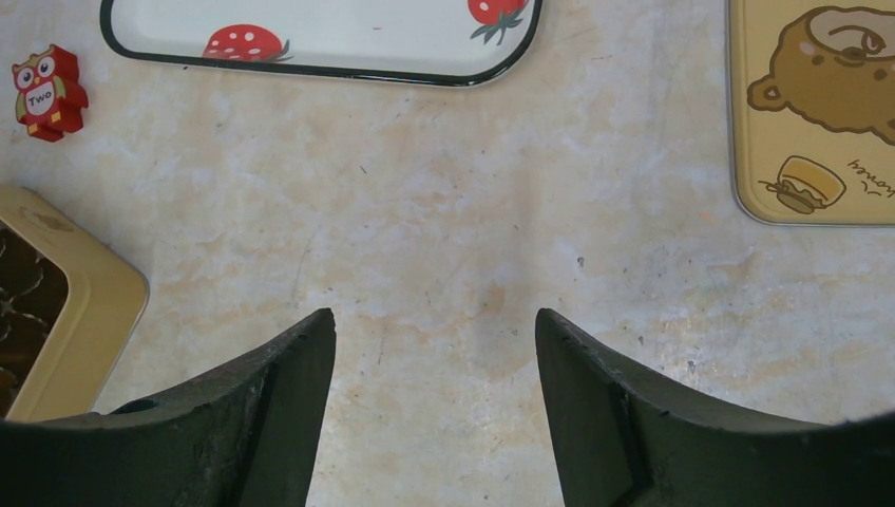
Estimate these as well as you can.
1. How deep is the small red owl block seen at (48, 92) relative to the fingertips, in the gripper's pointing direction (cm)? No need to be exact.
26 centimetres from the fingertips.
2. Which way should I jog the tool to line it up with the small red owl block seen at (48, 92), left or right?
Going by the photo, left.
